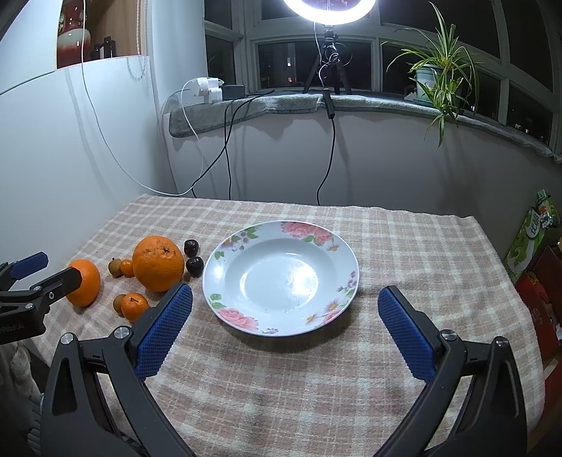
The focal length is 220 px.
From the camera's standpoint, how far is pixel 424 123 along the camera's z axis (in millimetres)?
395

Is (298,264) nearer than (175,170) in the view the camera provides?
Yes

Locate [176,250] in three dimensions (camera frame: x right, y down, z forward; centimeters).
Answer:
(-13.9, 2.9, 27.4)

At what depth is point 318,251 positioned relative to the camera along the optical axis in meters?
0.29

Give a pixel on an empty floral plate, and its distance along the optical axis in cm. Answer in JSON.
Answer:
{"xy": [282, 278], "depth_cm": 27.3}

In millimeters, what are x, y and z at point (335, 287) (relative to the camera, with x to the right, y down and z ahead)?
(61, 66, 239)

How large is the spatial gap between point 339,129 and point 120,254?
523 millimetres

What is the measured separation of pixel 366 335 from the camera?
0.659 feet

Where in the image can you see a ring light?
(326,2)

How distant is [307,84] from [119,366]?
0.64m

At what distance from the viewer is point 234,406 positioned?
150 mm

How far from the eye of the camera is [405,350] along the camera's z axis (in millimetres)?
72

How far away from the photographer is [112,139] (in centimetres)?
40.5

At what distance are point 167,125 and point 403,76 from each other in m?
1.15

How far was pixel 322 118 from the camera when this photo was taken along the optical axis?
0.46m

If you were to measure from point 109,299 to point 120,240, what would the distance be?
16.1 centimetres

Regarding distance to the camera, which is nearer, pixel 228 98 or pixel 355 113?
pixel 355 113

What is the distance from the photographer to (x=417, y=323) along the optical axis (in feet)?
0.23

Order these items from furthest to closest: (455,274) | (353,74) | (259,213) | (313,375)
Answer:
(353,74)
(259,213)
(455,274)
(313,375)

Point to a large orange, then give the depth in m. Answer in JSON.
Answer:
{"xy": [157, 263], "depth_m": 0.239}

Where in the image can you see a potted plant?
(432, 71)
